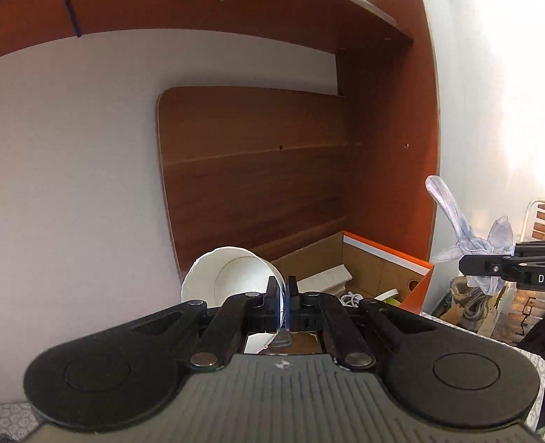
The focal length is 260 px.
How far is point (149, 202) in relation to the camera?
338 mm

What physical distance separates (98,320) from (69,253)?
119 mm

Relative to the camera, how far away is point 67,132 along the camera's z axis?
0.25 metres

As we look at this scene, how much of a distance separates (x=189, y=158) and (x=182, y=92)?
9.6cm

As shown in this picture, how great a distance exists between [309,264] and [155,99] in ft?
1.27

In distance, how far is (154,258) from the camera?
14.10 inches

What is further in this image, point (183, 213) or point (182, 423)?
point (183, 213)

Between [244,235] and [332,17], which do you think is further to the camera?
[244,235]

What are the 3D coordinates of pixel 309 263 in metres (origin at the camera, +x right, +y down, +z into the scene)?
(0.071, 0.079, 0.484)

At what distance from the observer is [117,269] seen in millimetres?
330

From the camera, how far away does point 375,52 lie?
376 millimetres

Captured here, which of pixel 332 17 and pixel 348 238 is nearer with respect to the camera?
pixel 332 17

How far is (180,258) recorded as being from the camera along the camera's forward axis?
0.36 m

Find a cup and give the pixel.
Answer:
(233, 275)

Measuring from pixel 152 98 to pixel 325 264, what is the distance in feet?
1.41

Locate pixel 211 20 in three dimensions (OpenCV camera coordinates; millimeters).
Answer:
(-87, -276, 271)

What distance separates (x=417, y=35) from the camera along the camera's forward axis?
0.978ft

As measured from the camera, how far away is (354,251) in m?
0.52
